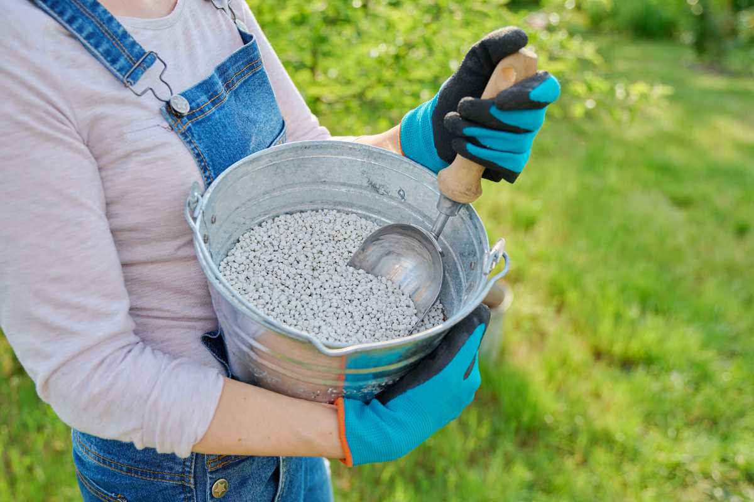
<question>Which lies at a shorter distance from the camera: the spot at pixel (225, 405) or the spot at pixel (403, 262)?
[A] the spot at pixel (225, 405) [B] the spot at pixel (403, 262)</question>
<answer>A</answer>
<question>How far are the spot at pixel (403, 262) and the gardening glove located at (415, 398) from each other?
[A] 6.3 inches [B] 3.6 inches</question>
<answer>A</answer>
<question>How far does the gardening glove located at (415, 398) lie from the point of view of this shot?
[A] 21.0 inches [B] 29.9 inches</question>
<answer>B</answer>
